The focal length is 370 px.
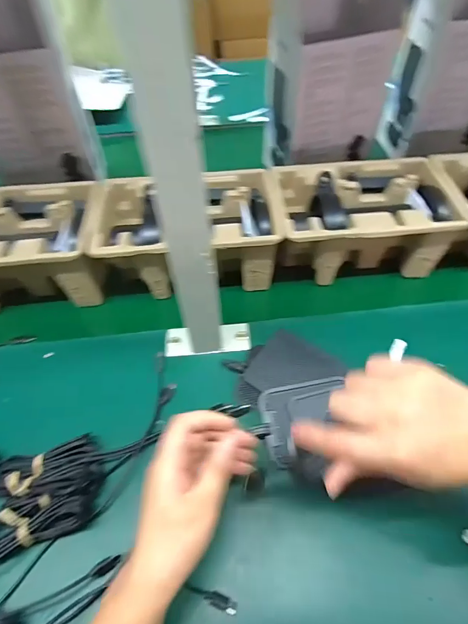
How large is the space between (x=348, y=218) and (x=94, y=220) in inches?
12.23

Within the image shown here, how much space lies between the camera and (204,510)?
0.27 metres

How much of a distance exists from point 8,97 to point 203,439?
518 mm

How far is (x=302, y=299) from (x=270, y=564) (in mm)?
321

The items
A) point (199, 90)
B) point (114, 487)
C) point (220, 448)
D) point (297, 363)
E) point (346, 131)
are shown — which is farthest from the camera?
point (199, 90)

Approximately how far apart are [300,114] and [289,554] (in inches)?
22.28

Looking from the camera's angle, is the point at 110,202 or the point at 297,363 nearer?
the point at 297,363

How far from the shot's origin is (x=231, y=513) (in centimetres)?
40.9

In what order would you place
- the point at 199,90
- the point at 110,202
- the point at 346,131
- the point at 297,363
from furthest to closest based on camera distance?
the point at 199,90 → the point at 346,131 → the point at 110,202 → the point at 297,363

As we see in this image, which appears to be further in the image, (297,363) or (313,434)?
(297,363)

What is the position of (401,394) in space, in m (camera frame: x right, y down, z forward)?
(0.108, 0.053, 0.240)

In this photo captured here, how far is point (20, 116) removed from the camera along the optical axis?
51.9 centimetres

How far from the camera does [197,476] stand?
288mm

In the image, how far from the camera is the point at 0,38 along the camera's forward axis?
1.754 feet

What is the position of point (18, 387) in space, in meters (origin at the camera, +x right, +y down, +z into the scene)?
(-0.252, 0.088, 0.446)

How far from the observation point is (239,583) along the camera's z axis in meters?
0.39

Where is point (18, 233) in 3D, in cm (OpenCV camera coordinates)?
(-28.1, -10.3, 49.3)

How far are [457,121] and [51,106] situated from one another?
640 mm

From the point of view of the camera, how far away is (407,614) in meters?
0.38

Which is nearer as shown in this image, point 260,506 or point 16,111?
point 260,506

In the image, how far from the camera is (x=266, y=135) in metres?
0.65

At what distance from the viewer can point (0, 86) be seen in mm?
490

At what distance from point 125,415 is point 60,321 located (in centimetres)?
18.6
